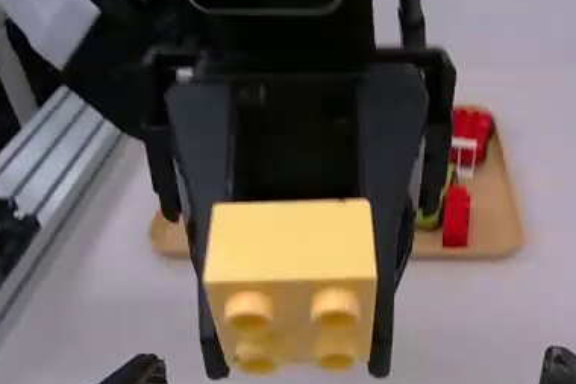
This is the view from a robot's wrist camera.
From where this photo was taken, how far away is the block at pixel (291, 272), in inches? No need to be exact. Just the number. 4
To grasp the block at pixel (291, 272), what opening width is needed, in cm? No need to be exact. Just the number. 3
